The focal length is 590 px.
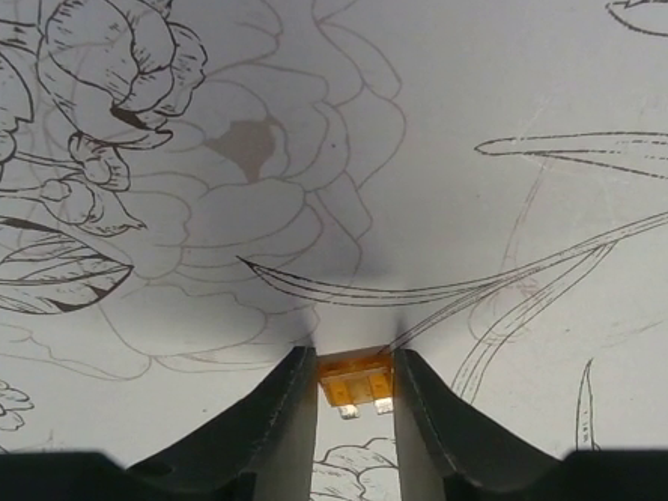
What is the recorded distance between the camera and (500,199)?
4.88 inches

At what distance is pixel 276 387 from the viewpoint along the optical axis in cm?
11.2

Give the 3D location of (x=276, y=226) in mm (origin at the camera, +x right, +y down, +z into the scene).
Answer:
(-12, -5, 128)

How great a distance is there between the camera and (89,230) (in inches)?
5.06

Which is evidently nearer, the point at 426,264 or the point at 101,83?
the point at 101,83

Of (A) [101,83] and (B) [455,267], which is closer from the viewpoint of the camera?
(A) [101,83]

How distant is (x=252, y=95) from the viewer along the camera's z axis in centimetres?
11.1

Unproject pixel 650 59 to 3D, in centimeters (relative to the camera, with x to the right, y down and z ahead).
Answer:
(5.8, -3.5, 10.6)

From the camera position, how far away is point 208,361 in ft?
0.499

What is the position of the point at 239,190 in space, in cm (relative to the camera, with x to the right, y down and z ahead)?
(-1.9, -1.2, 12.2)

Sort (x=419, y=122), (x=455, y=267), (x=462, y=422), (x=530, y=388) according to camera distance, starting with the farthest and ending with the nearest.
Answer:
(x=530, y=388) → (x=455, y=267) → (x=419, y=122) → (x=462, y=422)

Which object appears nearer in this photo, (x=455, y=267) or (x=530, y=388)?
(x=455, y=267)

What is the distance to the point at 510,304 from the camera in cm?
14.1

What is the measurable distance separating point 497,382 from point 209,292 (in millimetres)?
80

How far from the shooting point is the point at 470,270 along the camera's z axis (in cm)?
13.5

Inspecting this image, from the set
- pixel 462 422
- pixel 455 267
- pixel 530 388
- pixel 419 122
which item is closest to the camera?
pixel 462 422

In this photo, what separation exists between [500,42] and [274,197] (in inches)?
2.06

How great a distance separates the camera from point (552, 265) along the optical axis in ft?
0.440

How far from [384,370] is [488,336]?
0.028 metres

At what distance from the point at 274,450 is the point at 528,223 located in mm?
75

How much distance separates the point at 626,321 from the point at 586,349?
1.3 centimetres

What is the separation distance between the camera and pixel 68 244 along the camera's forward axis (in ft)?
0.427
